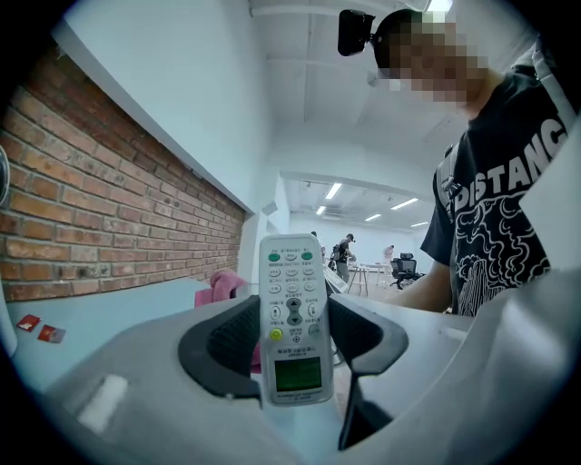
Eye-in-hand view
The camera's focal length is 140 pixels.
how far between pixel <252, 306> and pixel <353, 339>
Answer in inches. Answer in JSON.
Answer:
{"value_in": 2.9}
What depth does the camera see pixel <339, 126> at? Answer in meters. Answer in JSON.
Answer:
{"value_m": 2.050}
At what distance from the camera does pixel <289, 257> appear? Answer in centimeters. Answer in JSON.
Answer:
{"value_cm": 11.0}
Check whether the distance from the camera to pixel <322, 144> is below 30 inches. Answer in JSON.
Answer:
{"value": false}
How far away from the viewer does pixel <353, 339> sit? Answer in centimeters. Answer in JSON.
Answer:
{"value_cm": 7.1}
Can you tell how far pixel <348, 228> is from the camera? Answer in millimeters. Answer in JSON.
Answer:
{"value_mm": 4921}
